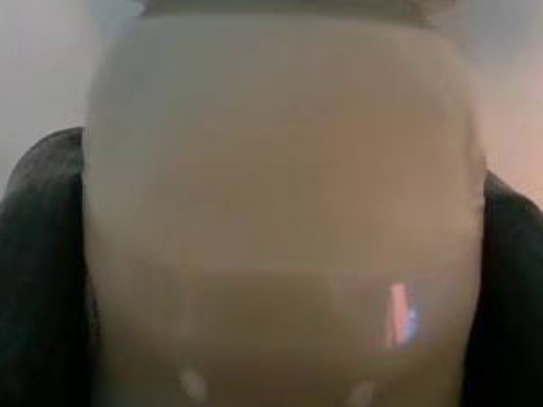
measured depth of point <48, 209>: 3 inches
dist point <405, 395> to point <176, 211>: 1 inch
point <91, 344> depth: 3 inches
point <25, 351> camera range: 2 inches
